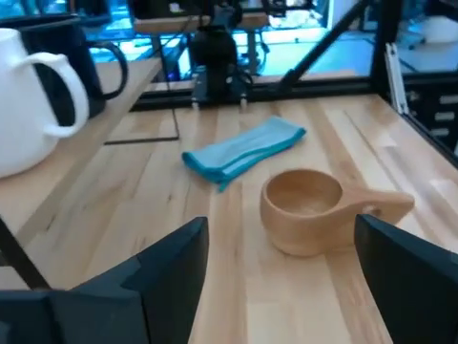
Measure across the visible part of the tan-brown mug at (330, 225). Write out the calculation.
True size: about 7.9 cm
Edge pixels: (324, 252), (341, 182)
Apparent size = sqrt((341 - 324)^2 + (252 - 182)^2) = 72 px
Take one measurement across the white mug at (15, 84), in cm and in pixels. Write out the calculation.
True size: about 9.8 cm
Edge pixels: (15, 31), (15, 172)
Apparent size = 172 - 31 = 141 px
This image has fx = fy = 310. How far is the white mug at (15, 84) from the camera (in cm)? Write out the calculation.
Depth = focal length * true size / apparent size = 310 * 9.8 / 141 = 21.5 cm
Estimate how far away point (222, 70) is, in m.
0.67
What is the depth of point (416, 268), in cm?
7.1
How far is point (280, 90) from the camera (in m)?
0.71
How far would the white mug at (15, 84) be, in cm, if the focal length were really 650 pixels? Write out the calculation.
Depth = focal length * true size / apparent size = 650 * 9.8 / 141 = 45.2 cm
